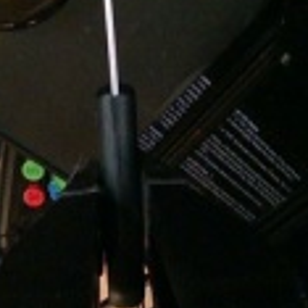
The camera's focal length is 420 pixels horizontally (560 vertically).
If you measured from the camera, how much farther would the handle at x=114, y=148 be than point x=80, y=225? 2.1 centimeters
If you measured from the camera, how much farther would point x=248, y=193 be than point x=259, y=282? 40.1 centimeters
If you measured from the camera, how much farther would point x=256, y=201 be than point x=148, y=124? 8.4 centimeters
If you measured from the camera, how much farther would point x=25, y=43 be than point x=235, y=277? 25.6 centimeters
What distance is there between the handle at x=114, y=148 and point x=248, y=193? 38.1 centimeters
